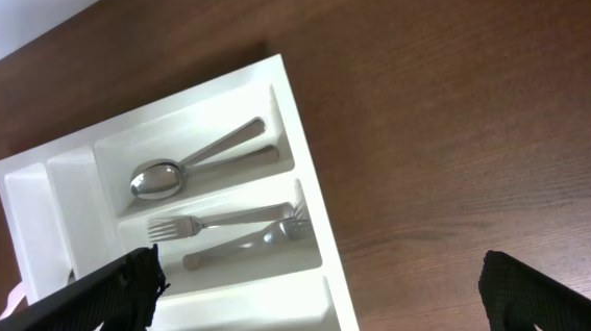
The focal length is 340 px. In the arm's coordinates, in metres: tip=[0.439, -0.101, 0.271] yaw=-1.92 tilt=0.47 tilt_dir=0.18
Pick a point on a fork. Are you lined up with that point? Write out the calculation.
Fork: at (182, 227)
Where the gripper would land: (384, 169)
Gap right in the picture ≈ -0.247 m
Gap up in the picture ≈ -0.081 m
Picture right, in the arm's axes = (cos(yaw), sin(yaw)) = (cos(-1.92), sin(-1.92)) = (-0.342, -0.940)
Picture up, in the arm's axes = (-sin(yaw), cos(yaw)) = (0.940, -0.342)
Move = gap right × picture right + gap up × picture up = -0.247 × (-0.342, -0.940) + (-0.081) × (0.940, -0.342) = (0.008, 0.260) m
Target = tip + move = (0.439, -0.101) + (0.008, 0.260) = (0.447, 0.159) m
Distance to move = √(0.008² + 0.260²) = 0.260 m
Lined up (within 0.02 m)? 0.260 ≥ 0.02, so no
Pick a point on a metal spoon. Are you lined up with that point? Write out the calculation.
Metal spoon: at (159, 175)
Where the gripper would land: (384, 169)
Gap right in the picture ≈ -0.270 m
Gap up in the picture ≈ -0.014 m
Picture right, in the arm's axes = (cos(yaw), sin(yaw)) = (cos(-1.92), sin(-1.92)) = (-0.342, -0.940)
Picture up, in the arm's axes = (-sin(yaw), cos(yaw)) = (0.940, -0.342)
Move = gap right × picture right + gap up × picture up = -0.270 × (-0.342, -0.940) + (-0.014) × (0.940, -0.342) = (0.079, 0.259) m
Target = tip + move = (0.439, -0.101) + (0.079, 0.259) = (0.518, 0.158) m
Distance to move = √(0.079² + 0.259²) = 0.271 m
Lined up (within 0.02 m)? 0.271 ≥ 0.02, so no
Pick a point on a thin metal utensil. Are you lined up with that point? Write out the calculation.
Thin metal utensil: at (290, 230)
Where the gripper would land: (384, 169)
Gap right in the picture ≈ -0.107 m
Gap up in the picture ≈ -0.075 m
Picture right, in the arm's axes = (cos(yaw), sin(yaw)) = (cos(-1.92), sin(-1.92)) = (-0.342, -0.940)
Picture up, in the arm's axes = (-sin(yaw), cos(yaw)) = (0.940, -0.342)
Move = gap right × picture right + gap up × picture up = -0.107 × (-0.342, -0.940) + (-0.075) × (0.940, -0.342) = (-0.034, 0.126) m
Target = tip + move = (0.439, -0.101) + (-0.034, 0.126) = (0.405, 0.025) m
Distance to move = √((-0.034)² + 0.126²) = 0.131 m
Lined up (within 0.02 m)? 0.131 ≥ 0.02, so no
